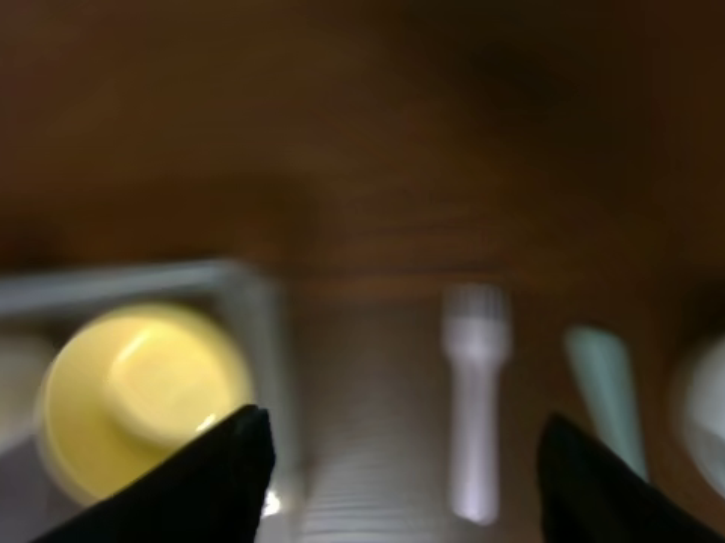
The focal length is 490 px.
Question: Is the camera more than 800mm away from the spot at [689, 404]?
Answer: nope

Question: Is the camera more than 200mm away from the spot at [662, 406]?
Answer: yep

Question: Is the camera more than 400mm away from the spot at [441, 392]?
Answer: nope

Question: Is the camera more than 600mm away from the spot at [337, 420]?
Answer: nope

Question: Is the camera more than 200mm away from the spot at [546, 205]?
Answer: yep

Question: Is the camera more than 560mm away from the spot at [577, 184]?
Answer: nope

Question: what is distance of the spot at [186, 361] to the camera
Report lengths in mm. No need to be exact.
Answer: 337mm

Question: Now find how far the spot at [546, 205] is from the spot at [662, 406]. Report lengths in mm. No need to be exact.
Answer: 159mm

